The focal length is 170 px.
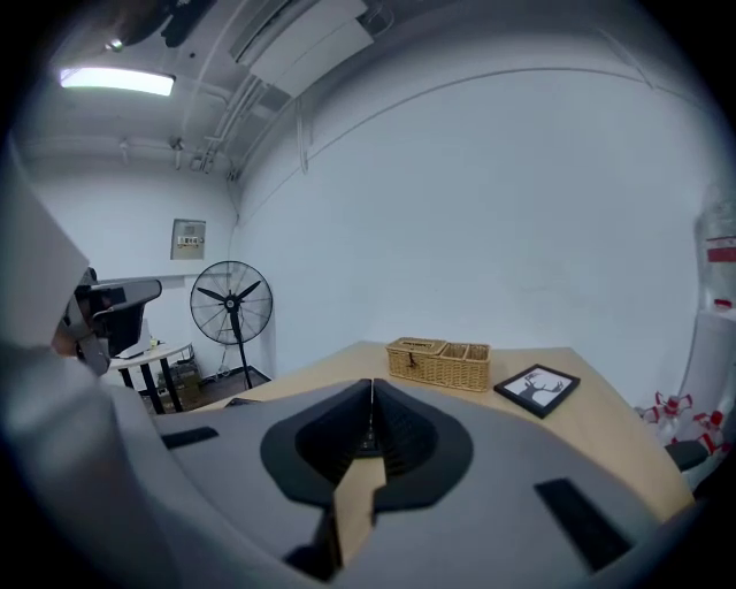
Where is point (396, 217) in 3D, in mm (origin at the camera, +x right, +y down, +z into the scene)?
(118, -370, 800)

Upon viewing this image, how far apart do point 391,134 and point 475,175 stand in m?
0.538

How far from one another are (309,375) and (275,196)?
1.664m

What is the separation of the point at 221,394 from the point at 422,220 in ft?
8.473

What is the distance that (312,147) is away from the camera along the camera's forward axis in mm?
1111

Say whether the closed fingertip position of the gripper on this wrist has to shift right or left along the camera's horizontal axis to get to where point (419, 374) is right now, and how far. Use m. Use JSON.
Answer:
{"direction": "right", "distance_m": 0.142}

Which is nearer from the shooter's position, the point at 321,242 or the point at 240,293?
the point at 321,242

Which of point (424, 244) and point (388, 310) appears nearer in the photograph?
point (424, 244)

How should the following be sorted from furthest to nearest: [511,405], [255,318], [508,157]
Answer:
[255,318], [508,157], [511,405]

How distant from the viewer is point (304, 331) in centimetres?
126.9

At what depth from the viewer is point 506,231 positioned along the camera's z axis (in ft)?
1.810

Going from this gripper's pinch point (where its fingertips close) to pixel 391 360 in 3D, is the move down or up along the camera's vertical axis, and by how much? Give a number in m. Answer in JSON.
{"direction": "down", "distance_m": 0.155}

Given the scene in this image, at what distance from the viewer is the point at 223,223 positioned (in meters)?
1.905

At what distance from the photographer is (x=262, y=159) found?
1.615 metres

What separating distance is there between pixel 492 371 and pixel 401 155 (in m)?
1.013

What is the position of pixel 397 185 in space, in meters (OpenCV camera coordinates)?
(0.126, -0.540, 0.778)

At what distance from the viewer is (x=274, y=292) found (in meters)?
1.494

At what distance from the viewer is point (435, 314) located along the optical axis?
734 mm

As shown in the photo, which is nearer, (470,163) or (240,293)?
(470,163)

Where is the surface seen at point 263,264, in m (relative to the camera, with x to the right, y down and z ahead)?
(-1.094, -0.305, 1.582)

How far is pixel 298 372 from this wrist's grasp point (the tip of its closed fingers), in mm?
608

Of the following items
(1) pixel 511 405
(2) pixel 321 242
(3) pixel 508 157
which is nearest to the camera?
(1) pixel 511 405

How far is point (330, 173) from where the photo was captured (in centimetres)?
101.5

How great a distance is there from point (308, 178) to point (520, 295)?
4.893ft

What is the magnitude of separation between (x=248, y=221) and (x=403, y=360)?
2.361m

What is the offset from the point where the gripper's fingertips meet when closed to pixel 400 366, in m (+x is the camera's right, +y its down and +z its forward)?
(0.095, 0.167, 0.396)

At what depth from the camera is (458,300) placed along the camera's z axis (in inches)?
26.61
